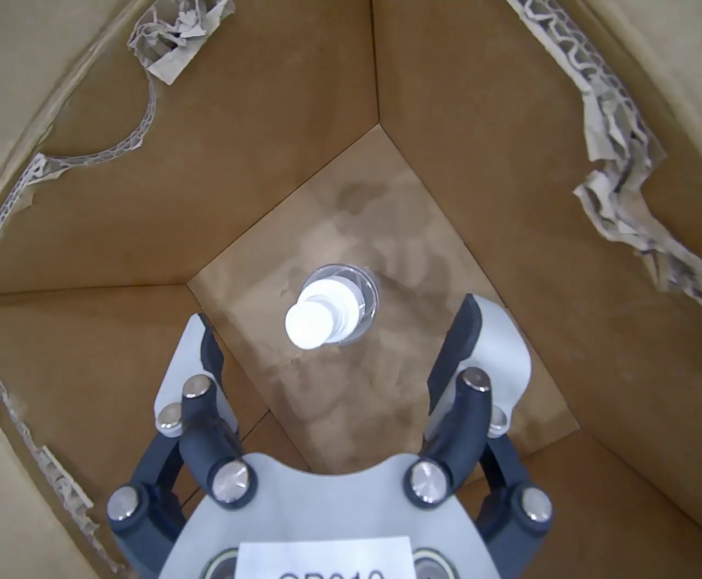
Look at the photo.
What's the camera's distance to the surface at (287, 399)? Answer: about 24.0 centimetres
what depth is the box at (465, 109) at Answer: about 10.1 centimetres
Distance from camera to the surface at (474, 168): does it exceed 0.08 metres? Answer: yes
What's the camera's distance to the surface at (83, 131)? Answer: about 9.0 centimetres
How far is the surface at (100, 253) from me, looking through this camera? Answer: about 14.7 centimetres
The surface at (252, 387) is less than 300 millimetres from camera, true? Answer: yes
